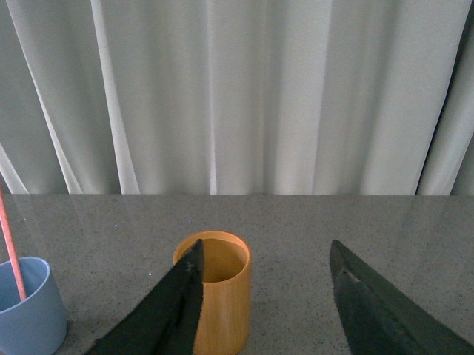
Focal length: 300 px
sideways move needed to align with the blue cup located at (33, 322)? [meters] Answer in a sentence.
The left/right displacement of the blue cup located at (33, 322) relative to the tool tip is 0.219m to the left.
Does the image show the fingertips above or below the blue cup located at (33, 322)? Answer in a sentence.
In the image, the fingertips are above the blue cup located at (33, 322).
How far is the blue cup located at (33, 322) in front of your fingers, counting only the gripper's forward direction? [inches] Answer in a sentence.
To be level with the blue cup located at (33, 322), the gripper must still advance 4.4in.
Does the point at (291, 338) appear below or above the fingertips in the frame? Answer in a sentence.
The point at (291, 338) appears below the fingertips in the frame.
